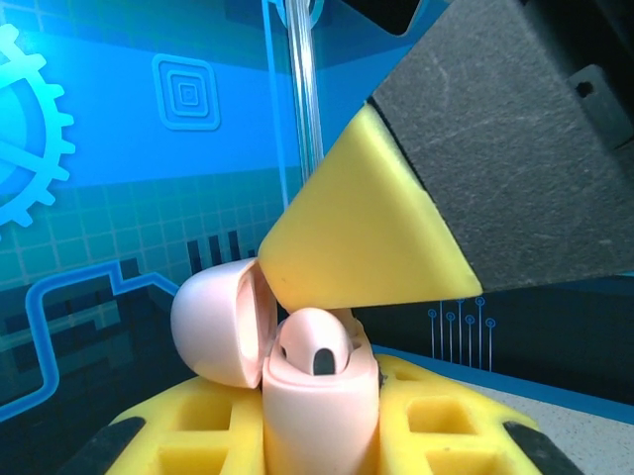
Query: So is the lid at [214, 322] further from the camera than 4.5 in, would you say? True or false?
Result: False
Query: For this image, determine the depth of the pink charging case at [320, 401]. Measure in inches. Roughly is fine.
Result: 2 in
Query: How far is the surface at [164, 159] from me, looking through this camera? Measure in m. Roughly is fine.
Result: 0.60 m
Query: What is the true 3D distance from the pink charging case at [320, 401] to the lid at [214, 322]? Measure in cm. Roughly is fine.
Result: 2 cm
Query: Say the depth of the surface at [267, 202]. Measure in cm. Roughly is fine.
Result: 78 cm
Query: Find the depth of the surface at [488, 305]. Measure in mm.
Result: 693 mm
